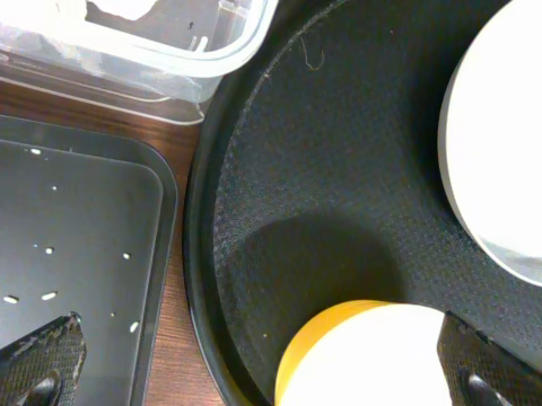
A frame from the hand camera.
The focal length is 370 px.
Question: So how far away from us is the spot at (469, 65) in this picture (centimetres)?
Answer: roughly 21.3 cm

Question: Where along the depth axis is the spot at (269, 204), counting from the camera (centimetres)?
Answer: roughly 20.9 cm

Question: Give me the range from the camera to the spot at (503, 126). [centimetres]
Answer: roughly 23.3 cm

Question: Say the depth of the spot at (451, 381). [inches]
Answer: roughly 3.6 in

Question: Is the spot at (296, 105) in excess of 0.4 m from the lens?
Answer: no

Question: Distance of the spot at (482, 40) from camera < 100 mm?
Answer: no

